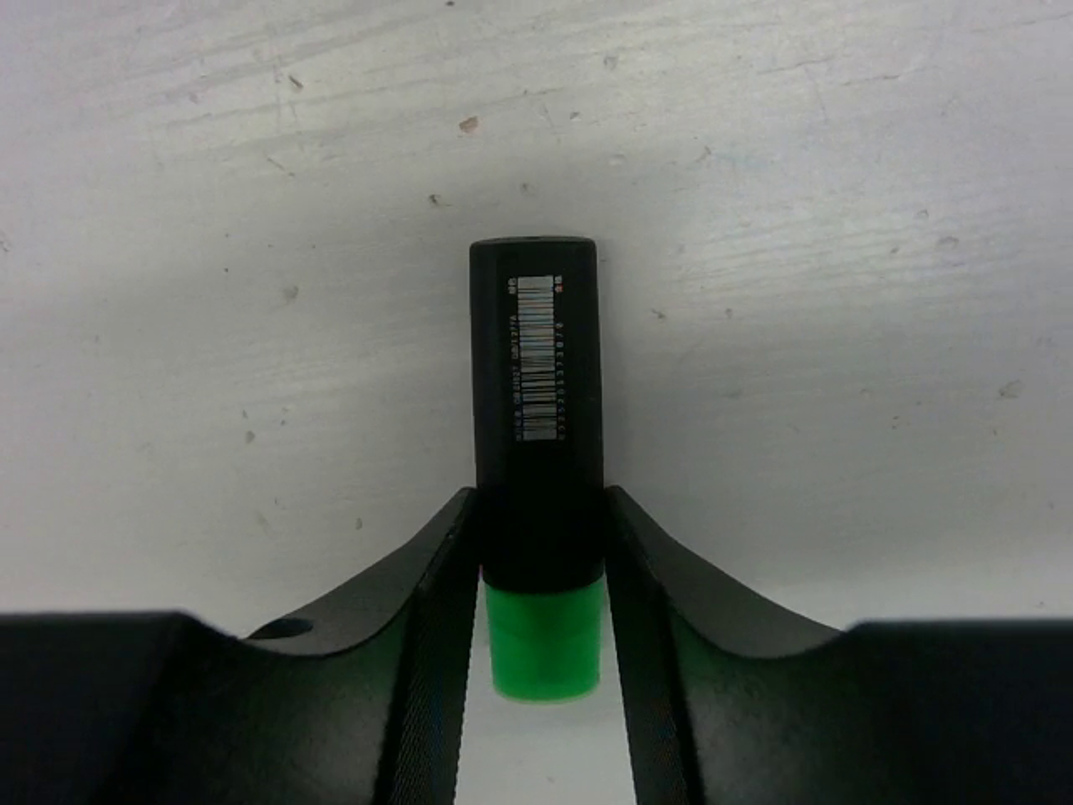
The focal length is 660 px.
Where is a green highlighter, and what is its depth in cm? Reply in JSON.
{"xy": [533, 301], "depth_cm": 12.4}
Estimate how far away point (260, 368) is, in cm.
14.1
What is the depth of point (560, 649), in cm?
13.7
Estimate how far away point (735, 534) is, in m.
0.151
